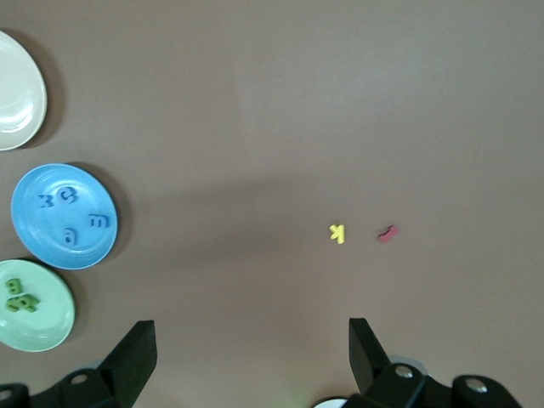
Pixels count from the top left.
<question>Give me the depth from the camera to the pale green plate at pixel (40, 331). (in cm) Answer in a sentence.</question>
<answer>From the viewpoint of this photo, the pale green plate at pixel (40, 331) is 66.8 centimeters away.</answer>
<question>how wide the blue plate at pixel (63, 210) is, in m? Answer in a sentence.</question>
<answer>Measured across, the blue plate at pixel (63, 210) comes to 0.198 meters.</answer>
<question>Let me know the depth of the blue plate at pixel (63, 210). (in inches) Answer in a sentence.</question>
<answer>The distance between the lens and the blue plate at pixel (63, 210) is 23.9 inches.</answer>
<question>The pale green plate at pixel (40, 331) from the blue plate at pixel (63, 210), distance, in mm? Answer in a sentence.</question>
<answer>The real-world distance between the pale green plate at pixel (40, 331) and the blue plate at pixel (63, 210) is approximately 270 millimeters.</answer>
